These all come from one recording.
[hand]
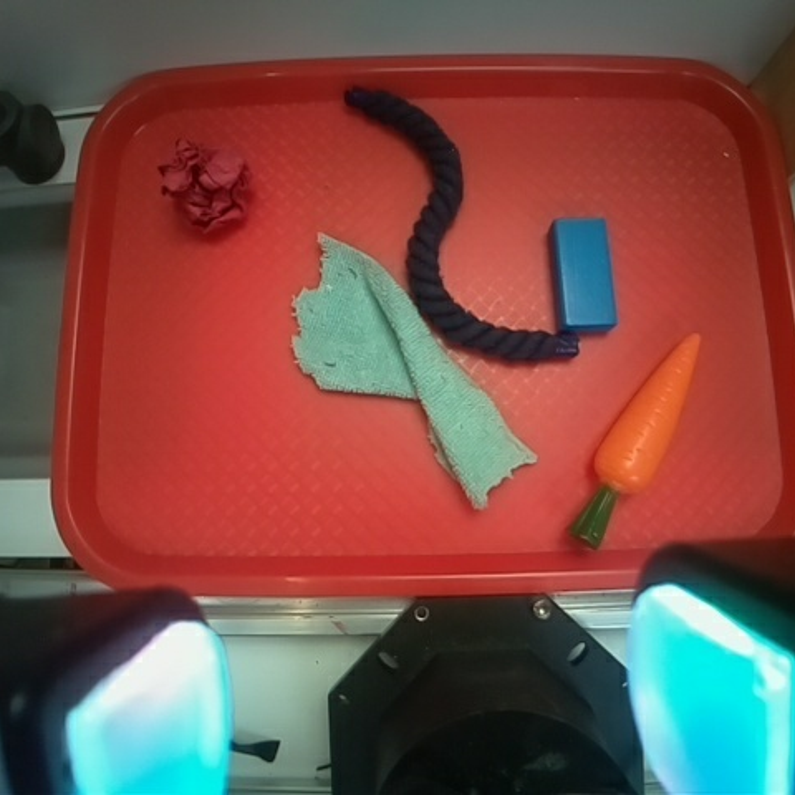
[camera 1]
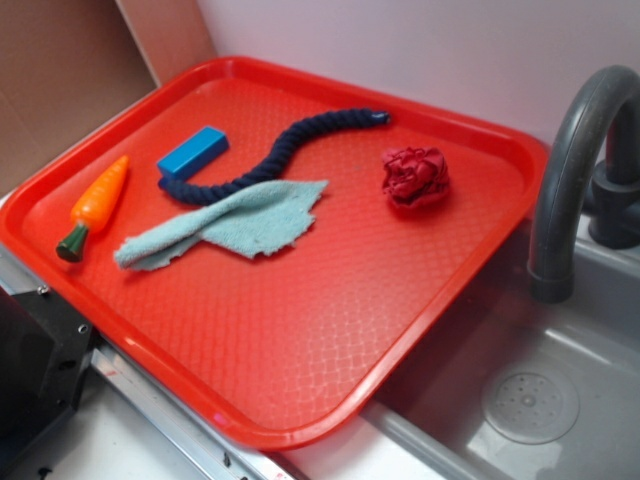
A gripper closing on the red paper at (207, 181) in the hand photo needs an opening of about 47 millimeters.
